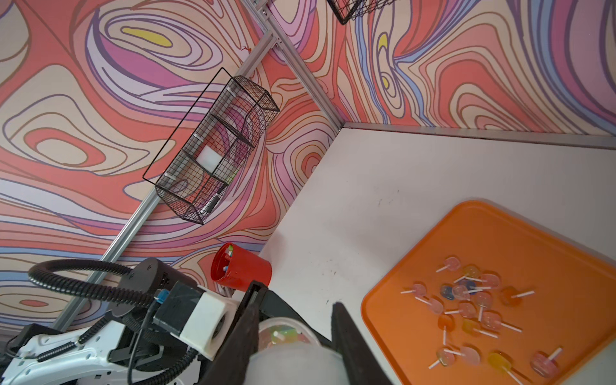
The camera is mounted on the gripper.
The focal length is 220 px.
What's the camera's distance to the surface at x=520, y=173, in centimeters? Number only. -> 39.0
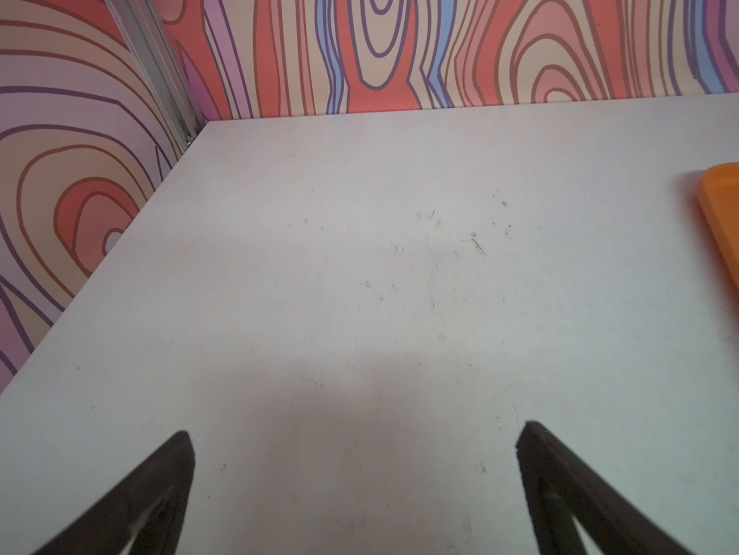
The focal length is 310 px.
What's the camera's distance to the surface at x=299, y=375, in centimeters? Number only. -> 18.2
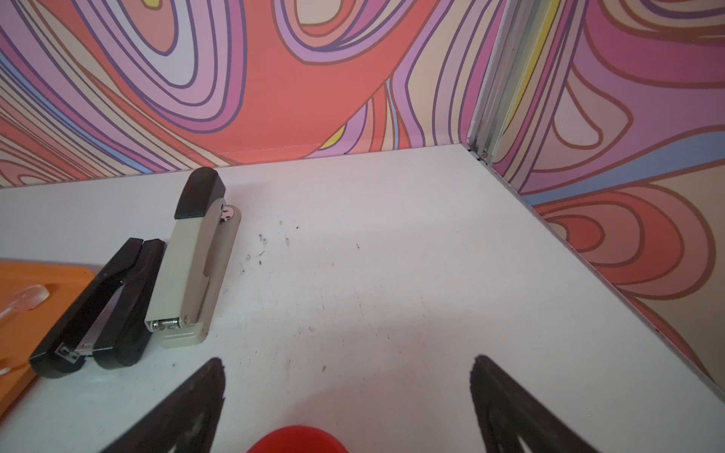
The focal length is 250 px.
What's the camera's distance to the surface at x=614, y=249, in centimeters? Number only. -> 26.9
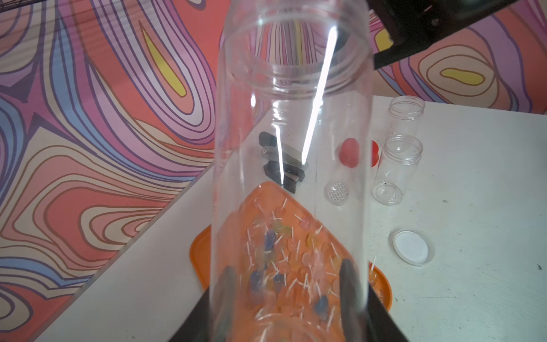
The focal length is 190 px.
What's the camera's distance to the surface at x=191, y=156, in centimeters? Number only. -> 53.9
